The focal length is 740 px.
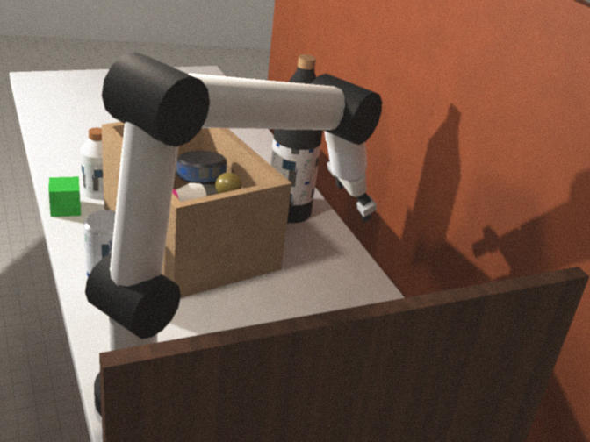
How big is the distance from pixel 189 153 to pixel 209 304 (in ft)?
0.919

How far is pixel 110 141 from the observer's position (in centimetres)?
127.2

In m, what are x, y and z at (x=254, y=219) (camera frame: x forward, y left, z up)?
(1.182, 0.065, 0.002)

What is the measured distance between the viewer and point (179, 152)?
1.392 meters

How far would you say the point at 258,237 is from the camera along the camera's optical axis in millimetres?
1207

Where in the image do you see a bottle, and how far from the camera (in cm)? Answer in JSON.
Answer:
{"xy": [92, 165], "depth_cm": 136.4}

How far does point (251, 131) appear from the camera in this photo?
1.726m

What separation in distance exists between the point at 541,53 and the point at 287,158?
469 millimetres

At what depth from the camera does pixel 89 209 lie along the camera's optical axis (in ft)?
4.503

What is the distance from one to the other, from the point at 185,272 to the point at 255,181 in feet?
0.671

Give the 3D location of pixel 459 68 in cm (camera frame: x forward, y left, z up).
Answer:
(129.2, -28.8, 26.6)

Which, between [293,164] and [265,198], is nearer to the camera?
[265,198]

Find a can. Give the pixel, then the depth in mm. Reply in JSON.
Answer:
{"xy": [200, 167], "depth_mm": 1237}

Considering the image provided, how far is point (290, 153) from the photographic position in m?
1.329

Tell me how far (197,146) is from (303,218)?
0.243m

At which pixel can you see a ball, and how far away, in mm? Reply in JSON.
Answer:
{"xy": [227, 182], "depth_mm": 1213}

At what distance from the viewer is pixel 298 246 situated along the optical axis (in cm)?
134.1

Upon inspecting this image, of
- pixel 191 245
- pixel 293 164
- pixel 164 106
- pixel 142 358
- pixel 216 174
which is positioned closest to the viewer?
pixel 142 358

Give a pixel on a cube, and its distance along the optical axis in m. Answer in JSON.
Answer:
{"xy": [64, 196], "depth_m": 1.322}

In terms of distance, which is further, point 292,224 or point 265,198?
point 292,224

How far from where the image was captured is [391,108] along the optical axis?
152.5 cm
